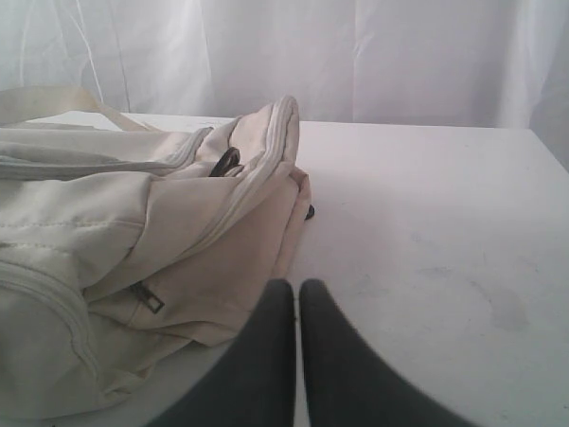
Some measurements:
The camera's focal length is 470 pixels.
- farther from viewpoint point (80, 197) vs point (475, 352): point (475, 352)
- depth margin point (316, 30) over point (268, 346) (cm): 63.2
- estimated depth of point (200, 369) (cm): 32.9
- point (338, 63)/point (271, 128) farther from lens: point (338, 63)
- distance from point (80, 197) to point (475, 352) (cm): 28.0
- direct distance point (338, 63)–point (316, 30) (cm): 6.2
